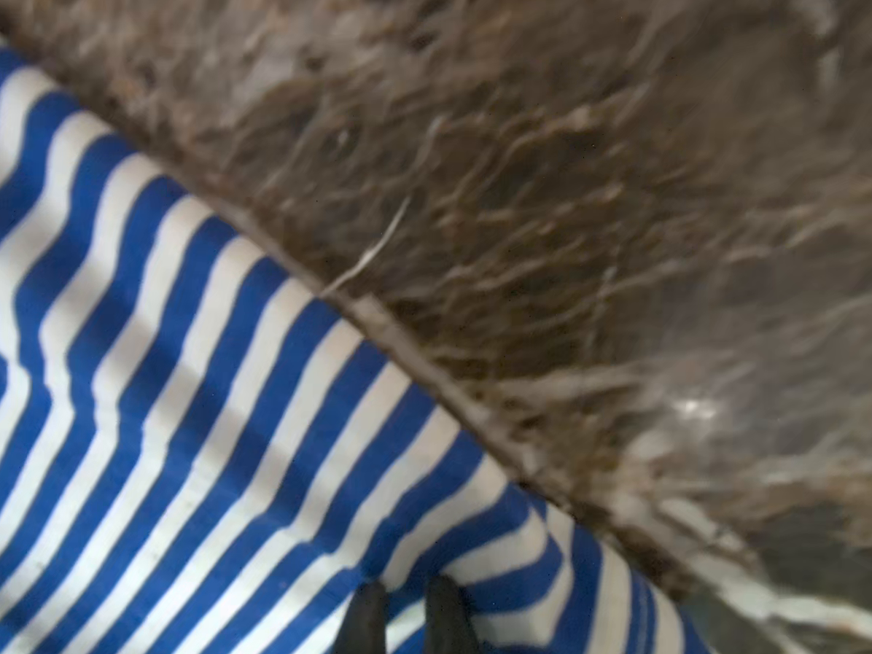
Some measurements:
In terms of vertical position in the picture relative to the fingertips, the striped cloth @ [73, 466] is further up.
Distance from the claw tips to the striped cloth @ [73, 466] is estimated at 0.07 m.
